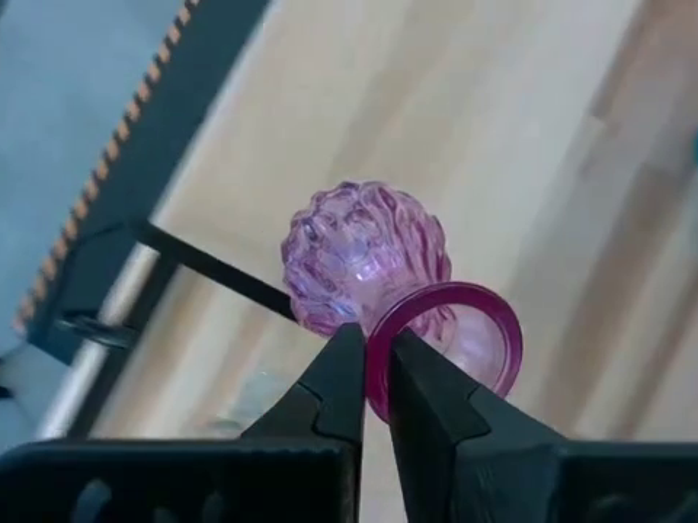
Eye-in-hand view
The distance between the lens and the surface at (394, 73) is 10.8 in.
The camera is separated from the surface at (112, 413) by 16.3 in.
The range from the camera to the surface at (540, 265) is 15.8 in.
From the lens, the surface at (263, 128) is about 10.9 in away.
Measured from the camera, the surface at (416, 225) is 5.5 in away.
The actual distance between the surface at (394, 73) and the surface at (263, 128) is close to 3.3 in.
